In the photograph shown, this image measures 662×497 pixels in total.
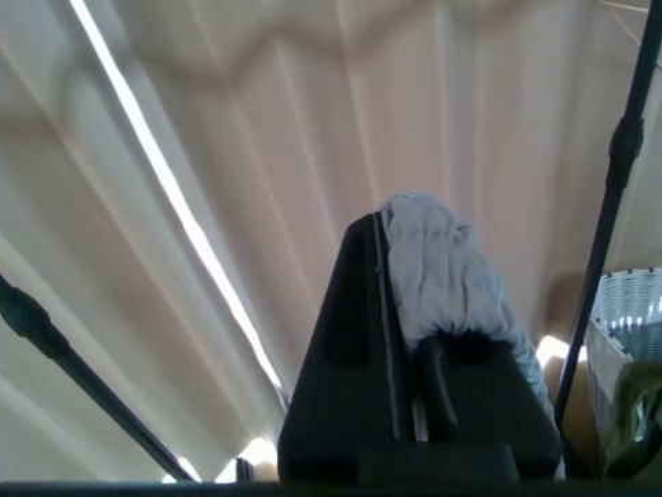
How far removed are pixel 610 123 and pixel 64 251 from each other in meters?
0.89

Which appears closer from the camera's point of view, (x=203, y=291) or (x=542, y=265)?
(x=203, y=291)

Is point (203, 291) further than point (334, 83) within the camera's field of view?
Yes

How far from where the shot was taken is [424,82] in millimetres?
598

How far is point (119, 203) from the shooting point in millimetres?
670

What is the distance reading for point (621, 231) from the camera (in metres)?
0.92

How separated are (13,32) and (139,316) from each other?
0.45 metres

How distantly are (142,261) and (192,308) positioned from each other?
128 mm

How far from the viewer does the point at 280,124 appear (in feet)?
2.00

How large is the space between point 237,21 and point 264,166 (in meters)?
0.21

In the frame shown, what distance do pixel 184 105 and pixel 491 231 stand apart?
601 millimetres

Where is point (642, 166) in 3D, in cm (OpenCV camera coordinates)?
(58.7, -15.6, 82.0)

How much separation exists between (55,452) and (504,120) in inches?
44.17

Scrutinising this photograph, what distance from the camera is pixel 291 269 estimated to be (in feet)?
2.69

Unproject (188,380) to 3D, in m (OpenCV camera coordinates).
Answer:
(-0.286, 0.263, 0.922)

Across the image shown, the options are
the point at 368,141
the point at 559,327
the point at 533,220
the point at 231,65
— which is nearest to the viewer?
the point at 231,65

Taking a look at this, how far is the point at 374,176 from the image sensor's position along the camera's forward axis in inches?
29.36

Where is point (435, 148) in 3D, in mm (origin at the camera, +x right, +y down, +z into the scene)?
(153, -149, 665)

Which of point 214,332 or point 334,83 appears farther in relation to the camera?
point 214,332

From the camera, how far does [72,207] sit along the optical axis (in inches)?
25.07

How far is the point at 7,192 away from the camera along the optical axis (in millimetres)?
569

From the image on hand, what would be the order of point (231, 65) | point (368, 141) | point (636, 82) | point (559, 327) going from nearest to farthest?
1. point (636, 82)
2. point (231, 65)
3. point (368, 141)
4. point (559, 327)

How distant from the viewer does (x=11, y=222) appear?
1.906 ft
